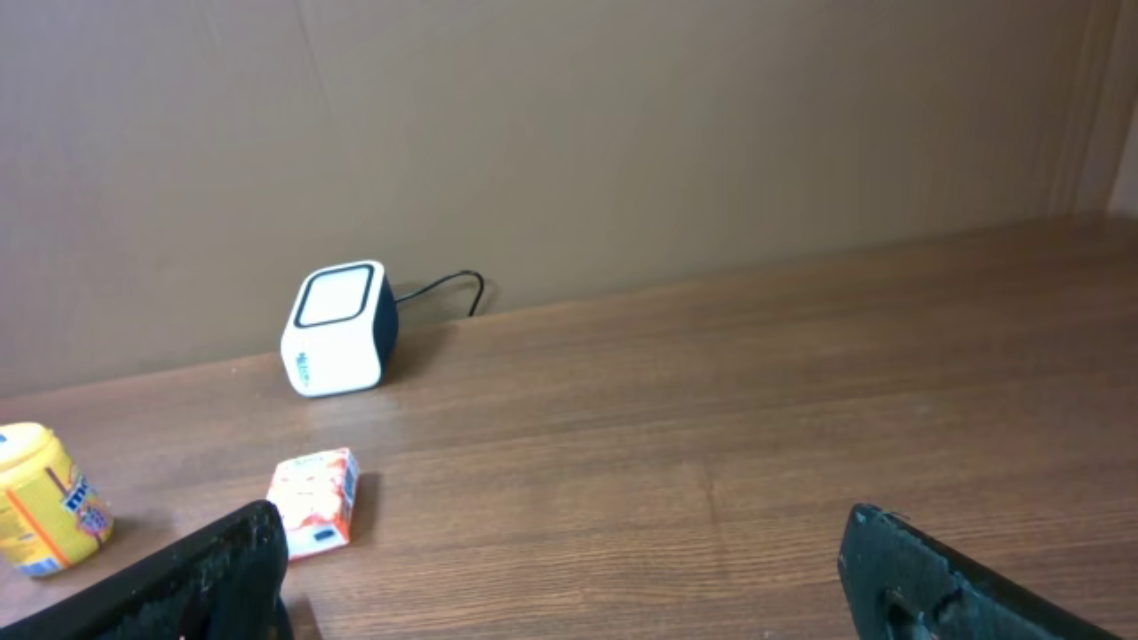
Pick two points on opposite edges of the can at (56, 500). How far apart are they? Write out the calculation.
True size ≈ 8.9 cm
Edges: (56, 438), (56, 571)
Apparent size = 571 - 438 = 133 px
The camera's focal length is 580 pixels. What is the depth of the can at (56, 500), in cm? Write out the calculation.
Depth = focal length * true size / apparent size = 580 * 8.9 / 133 = 38.8 cm
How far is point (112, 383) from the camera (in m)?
0.67
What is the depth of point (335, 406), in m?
0.52
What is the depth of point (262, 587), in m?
0.09
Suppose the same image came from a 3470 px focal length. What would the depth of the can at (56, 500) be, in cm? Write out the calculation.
Depth = focal length * true size / apparent size = 3470 * 8.9 / 133 = 232.2 cm
